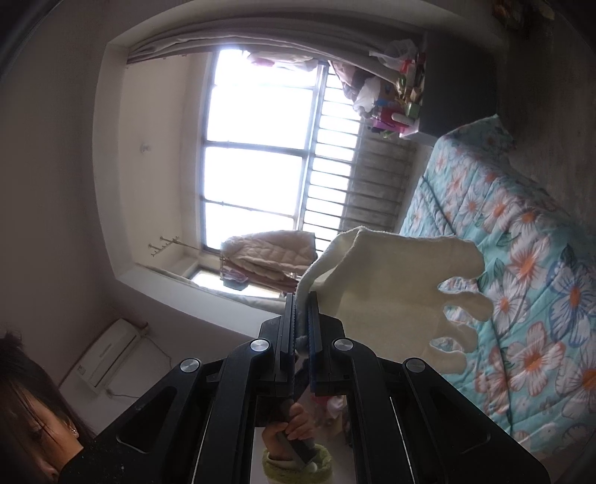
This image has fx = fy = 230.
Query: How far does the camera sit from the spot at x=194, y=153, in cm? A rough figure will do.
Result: Roughly 249 centimetres from the viewpoint.
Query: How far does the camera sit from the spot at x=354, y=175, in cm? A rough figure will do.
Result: Roughly 224 centimetres from the viewpoint.
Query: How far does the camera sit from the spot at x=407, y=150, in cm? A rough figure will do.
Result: Roughly 199 centimetres from the viewpoint.
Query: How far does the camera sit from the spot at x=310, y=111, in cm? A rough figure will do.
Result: Roughly 204 centimetres from the viewpoint.
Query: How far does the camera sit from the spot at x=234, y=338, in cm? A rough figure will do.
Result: Roughly 147 centimetres from the viewpoint.
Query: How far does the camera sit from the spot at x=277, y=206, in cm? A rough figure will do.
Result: Roughly 268 centimetres from the viewpoint.
